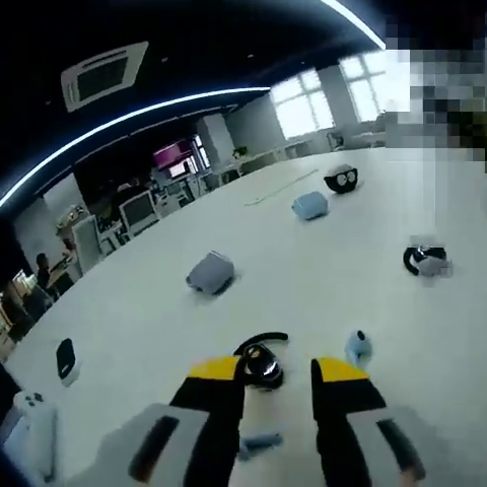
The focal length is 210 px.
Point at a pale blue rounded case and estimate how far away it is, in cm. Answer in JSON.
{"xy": [308, 206], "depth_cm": 31.4}
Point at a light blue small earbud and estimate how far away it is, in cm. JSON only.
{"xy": [356, 347], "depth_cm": 11.5}
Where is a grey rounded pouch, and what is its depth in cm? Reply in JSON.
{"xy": [212, 273], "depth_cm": 23.0}
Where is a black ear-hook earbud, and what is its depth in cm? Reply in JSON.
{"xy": [260, 360], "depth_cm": 12.2}
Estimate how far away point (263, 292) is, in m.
0.209
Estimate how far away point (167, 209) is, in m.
2.732
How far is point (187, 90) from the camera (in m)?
2.913
